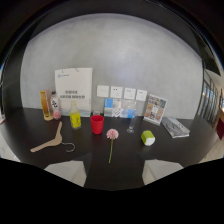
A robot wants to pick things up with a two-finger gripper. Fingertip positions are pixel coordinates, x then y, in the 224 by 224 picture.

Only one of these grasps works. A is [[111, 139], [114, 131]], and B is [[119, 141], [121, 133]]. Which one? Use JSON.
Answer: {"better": "A", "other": "misses"}

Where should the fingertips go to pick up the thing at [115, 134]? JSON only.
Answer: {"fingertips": [[108, 139], [119, 133]]}

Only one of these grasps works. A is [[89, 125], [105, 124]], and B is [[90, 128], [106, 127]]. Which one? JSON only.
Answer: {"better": "A", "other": "slips"}

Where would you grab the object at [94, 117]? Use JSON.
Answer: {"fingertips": [[88, 122], [105, 122]]}

